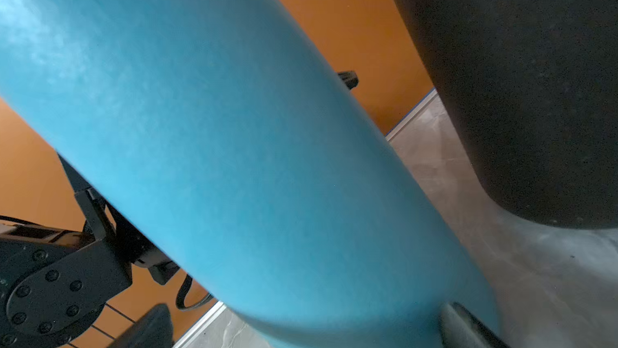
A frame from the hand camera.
* **wrist-cam end effector alignment to the black vase:** Right: 0.084m, up: 0.087m
* **forward fingertip travel left to the black vase:** 0.042m
